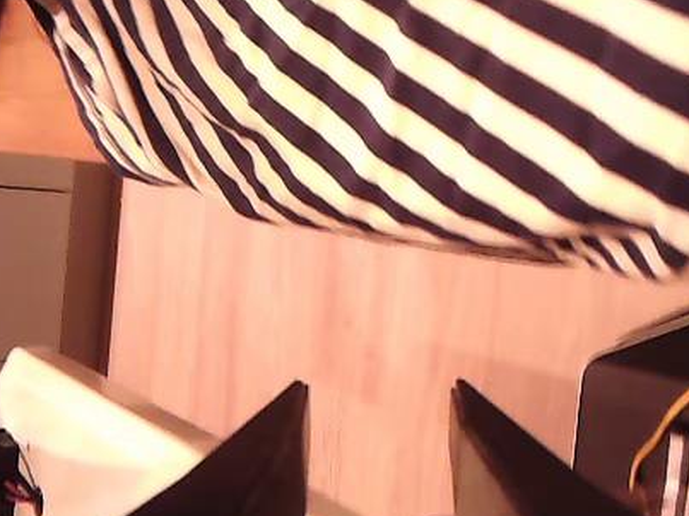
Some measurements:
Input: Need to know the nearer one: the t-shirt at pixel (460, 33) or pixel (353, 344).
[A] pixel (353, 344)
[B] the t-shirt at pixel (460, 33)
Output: B
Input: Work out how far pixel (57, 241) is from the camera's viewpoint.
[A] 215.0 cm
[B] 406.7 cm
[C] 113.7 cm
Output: A
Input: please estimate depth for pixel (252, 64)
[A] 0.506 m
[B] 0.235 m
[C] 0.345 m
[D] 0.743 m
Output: C
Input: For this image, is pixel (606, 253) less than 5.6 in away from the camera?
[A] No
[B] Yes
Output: A
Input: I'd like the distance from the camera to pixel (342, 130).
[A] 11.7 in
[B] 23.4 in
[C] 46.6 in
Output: A
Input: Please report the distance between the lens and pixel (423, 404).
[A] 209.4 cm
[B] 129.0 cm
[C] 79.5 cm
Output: B
